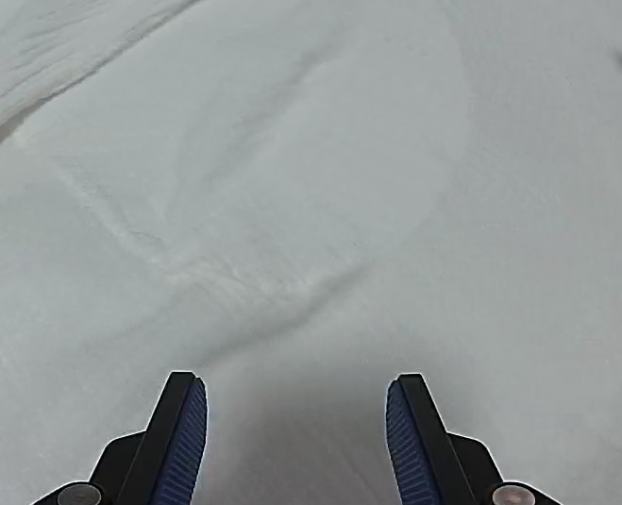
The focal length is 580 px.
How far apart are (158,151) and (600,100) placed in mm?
247

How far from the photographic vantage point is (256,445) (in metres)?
0.215

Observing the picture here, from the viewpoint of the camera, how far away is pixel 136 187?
0.262m

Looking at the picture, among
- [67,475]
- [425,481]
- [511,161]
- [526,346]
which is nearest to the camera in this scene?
[425,481]

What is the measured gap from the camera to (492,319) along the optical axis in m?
0.241

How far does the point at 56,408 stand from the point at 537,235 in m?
0.227

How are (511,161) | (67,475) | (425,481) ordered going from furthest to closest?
(511,161), (67,475), (425,481)

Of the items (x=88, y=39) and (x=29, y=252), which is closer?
(x=29, y=252)

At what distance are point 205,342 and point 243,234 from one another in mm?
51

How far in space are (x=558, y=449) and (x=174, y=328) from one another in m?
0.167

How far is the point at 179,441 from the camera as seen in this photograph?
0.099m

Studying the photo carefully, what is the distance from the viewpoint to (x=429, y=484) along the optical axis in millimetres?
86

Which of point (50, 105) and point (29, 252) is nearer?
point (29, 252)

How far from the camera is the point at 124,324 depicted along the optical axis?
0.765ft

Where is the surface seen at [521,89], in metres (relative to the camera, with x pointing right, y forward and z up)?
(0.117, 0.300, 0.090)

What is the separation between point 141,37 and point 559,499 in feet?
1.032

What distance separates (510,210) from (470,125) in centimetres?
5.2

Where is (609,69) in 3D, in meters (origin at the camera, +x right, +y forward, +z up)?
(0.184, 0.312, 0.111)

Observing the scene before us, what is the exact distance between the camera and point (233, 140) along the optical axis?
0.275m

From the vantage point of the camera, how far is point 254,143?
0.274 m

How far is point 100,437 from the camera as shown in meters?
0.212

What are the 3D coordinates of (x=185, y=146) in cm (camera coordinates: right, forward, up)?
(-6.0, 27.2, 5.1)

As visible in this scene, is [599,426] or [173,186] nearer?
[599,426]
